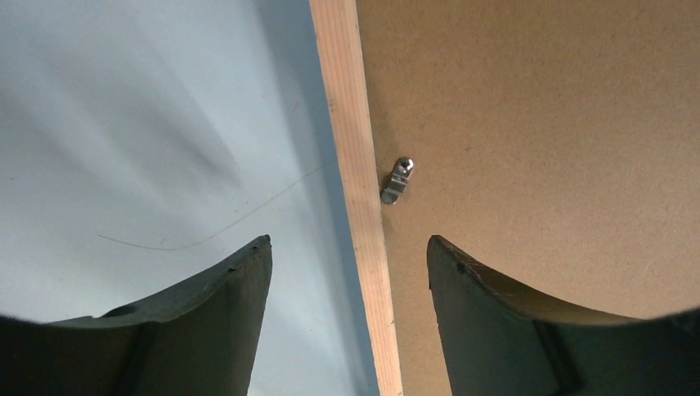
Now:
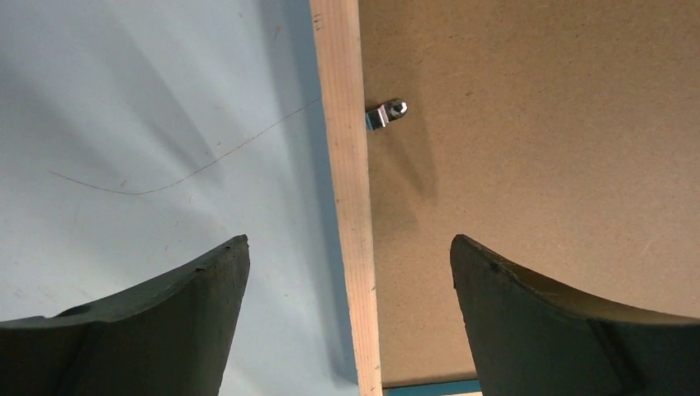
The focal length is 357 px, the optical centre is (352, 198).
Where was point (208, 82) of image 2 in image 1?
[237, 152]
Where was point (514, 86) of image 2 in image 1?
[508, 139]
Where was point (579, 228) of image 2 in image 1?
[580, 255]
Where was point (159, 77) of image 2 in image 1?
[194, 151]
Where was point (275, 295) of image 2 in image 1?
[300, 331]
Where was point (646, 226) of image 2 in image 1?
[644, 250]
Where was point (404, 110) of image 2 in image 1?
[410, 166]
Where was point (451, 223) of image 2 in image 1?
hidden
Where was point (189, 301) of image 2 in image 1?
on the gripper
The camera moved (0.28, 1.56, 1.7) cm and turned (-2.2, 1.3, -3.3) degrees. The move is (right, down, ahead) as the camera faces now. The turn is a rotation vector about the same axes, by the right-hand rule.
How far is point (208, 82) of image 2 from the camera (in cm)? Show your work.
In image 1: (237, 152)
Lens distortion: small
Without the rotation = (237, 152) rotated by (2.2, -1.3, 3.3) degrees = (231, 131)
Disparity in y = 131 − 82 = 49 px
Pixels from centre = 131 − 198 = -67 px
Depth = (focal length × move down − pixels from centre × move ahead) / disparity = (357 × 1.56 − (-67) × 1.7) / 49 = (556.92 − (-113.9)) / 49 = 670.82 / 49 = 13.7 cm
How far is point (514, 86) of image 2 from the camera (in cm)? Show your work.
In image 1: (508, 139)
Lens distortion: small
Without the rotation = (508, 139) rotated by (2.2, -1.3, 3.3) degrees = (503, 134)
Disparity in y = 134 − 86 = 48 px
Pixels from centre = 134 − 198 = -64 px
Depth = (focal length × move down − pixels from centre × move ahead) / disparity = (357 × 1.56 − (-64) × 1.7) / 48 = (556.92 − (-108.8)) / 48 = 665.72 / 48 = 13.9 cm
